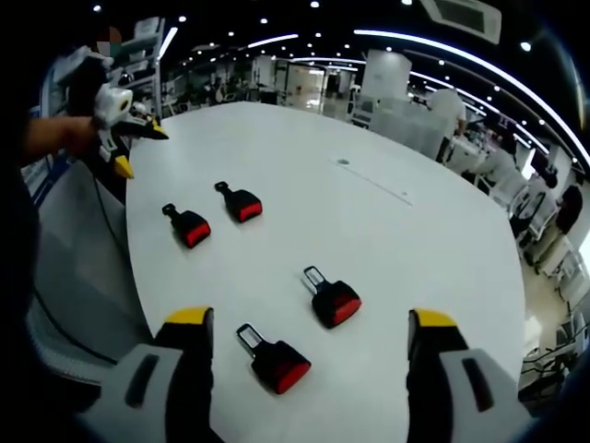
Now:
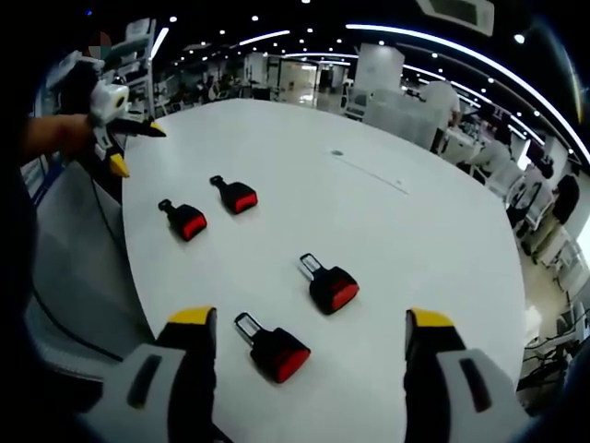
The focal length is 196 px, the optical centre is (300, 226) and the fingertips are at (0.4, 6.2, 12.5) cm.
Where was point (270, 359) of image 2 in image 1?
[271, 371]
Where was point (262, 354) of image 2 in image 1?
[263, 366]
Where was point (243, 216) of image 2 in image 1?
[247, 225]
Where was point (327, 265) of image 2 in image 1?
[331, 279]
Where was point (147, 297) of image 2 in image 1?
[148, 301]
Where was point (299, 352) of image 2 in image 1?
[299, 365]
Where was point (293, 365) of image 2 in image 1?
[294, 378]
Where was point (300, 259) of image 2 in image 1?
[304, 272]
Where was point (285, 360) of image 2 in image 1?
[286, 372]
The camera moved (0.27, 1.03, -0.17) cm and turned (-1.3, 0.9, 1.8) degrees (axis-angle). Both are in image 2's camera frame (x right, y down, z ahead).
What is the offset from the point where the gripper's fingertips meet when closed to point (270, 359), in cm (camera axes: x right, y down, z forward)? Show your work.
Same point in image 1: (271, 371)
Lens distortion: too large to triangulate
Estimated depth ≈ 15.5 cm
Right of the camera ≈ -2.9 cm
Down from the camera ≈ 12.9 cm
From the fingertips = (right, down, depth) − fingertips = (-2.9, 12.9, 15.5) − (0.4, 6.2, 12.5) = (-3.3, 6.7, 3.0) cm
Is that point where the fingertips would close? no
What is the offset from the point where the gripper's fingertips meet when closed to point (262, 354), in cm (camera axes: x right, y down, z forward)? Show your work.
Same point in image 1: (263, 366)
Lens distortion: too large to triangulate
Estimated depth ≈ 16.0 cm
Right of the camera ≈ -3.8 cm
Down from the camera ≈ 12.7 cm
From the fingertips = (right, down, depth) − fingertips = (-3.8, 12.7, 16.0) − (0.4, 6.2, 12.5) = (-4.2, 6.5, 3.5) cm
Is that point where the fingertips would close? no
